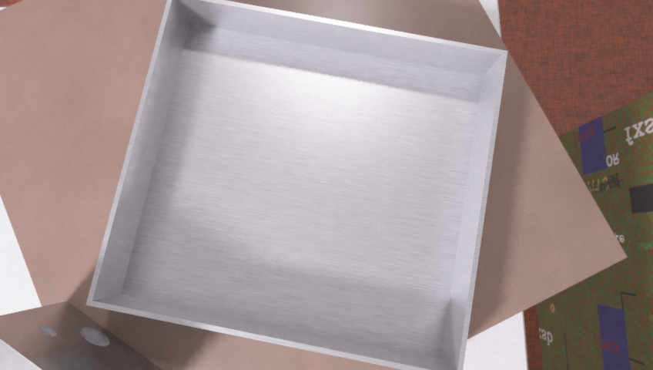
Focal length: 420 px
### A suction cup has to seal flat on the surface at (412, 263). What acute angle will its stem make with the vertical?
0°

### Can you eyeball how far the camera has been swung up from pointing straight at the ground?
8°

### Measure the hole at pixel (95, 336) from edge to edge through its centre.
2.2 centimeters

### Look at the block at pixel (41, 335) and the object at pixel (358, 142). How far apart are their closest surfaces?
2.4 centimeters

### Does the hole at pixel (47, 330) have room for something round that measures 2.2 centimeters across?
No

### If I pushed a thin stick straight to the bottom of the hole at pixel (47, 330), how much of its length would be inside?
0.4 centimeters

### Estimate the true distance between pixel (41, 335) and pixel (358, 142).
25.6 centimeters

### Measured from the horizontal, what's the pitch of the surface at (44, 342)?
90°

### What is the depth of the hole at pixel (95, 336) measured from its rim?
0.8 centimeters

